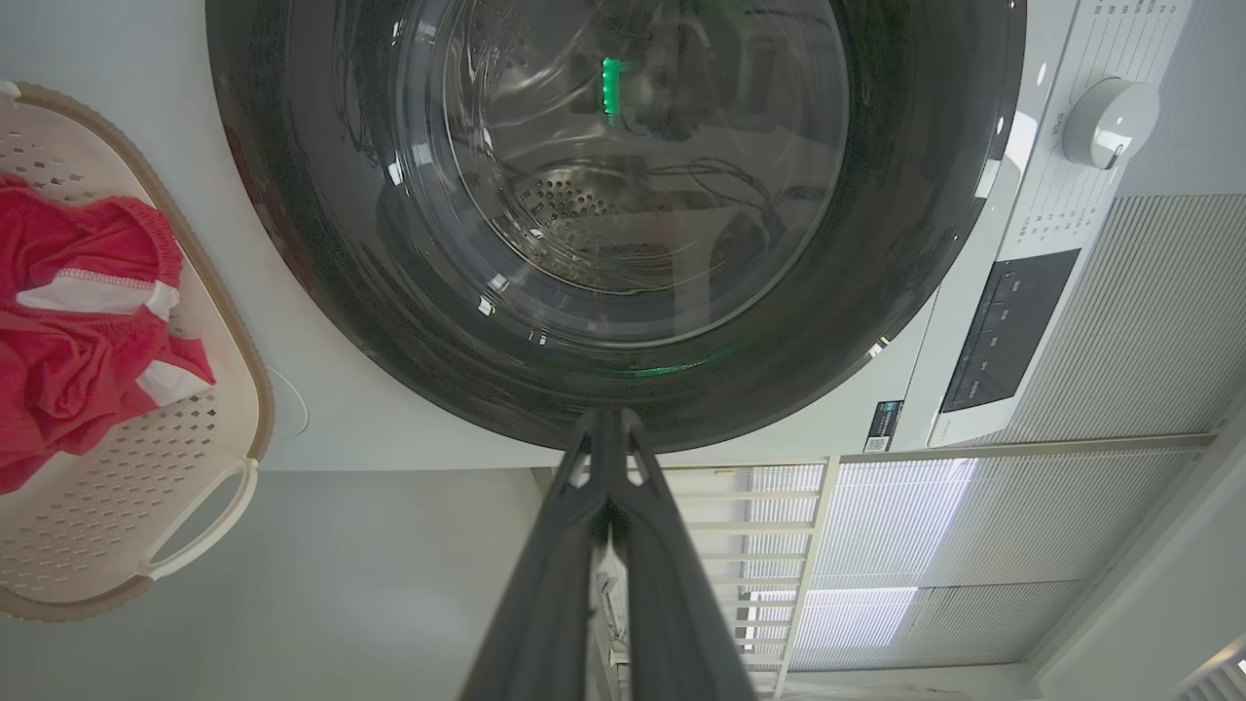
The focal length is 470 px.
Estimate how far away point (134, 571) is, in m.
0.302
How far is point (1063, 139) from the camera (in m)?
0.318
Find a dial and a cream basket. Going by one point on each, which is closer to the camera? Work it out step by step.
Dial: pixel (1109, 122), depth ≈ 30.1 cm
Cream basket: pixel (147, 466), depth ≈ 38.0 cm
Compare the depths: 30.1 < 38.0
Closer to the camera: dial
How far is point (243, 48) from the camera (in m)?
0.265
